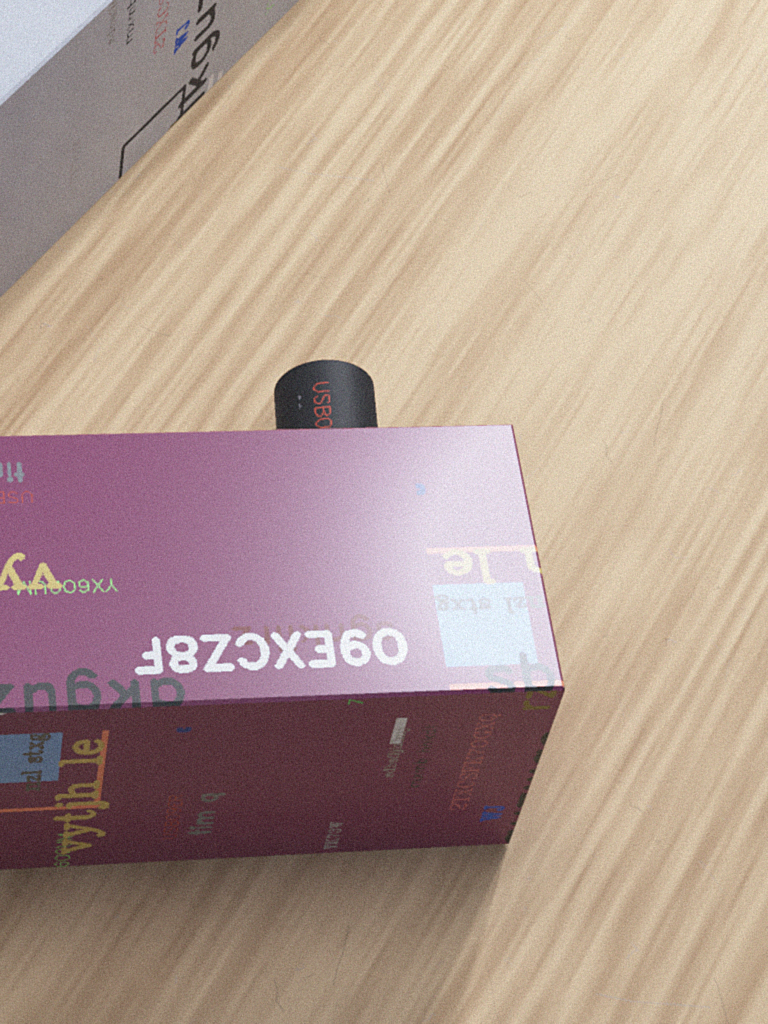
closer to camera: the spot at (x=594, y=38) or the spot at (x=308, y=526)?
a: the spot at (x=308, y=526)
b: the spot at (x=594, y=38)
a: the spot at (x=308, y=526)
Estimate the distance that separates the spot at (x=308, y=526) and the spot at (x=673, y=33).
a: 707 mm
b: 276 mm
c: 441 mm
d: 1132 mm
b: 276 mm
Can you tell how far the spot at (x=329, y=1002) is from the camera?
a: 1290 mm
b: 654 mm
b: 654 mm
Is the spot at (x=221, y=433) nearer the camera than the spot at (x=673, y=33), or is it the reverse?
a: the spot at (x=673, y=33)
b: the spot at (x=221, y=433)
b: the spot at (x=221, y=433)
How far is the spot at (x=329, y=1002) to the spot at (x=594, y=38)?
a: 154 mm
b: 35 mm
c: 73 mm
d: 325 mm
d: 325 mm
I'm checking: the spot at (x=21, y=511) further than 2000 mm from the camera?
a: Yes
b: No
b: No
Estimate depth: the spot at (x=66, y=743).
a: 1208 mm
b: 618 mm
b: 618 mm
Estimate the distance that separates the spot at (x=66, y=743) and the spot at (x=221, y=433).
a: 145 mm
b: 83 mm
b: 83 mm
